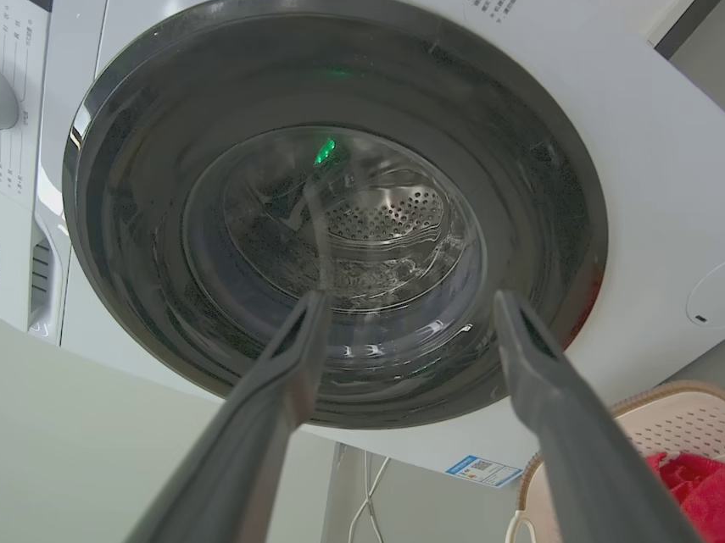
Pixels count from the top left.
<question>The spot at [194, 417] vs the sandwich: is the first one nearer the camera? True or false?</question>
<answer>No sandwich in view, so I can't say.</answer>
<question>At which pixel can you see the basket, and how far away, in cm?</question>
<answer>[679, 419], 40 centimetres</answer>
